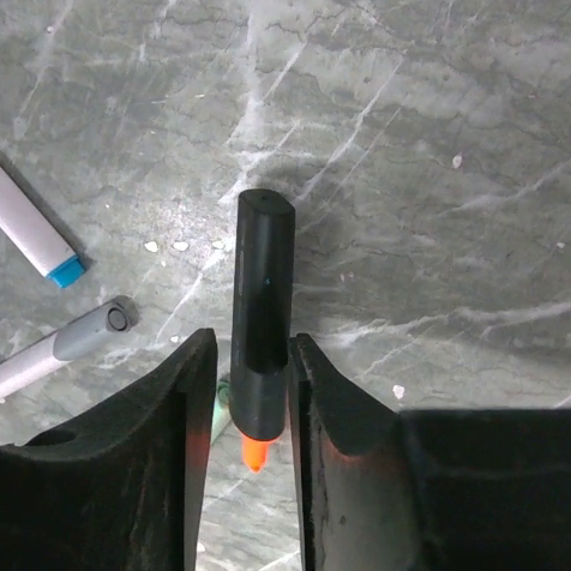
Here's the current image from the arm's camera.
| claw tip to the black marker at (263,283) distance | 2.1 cm. |
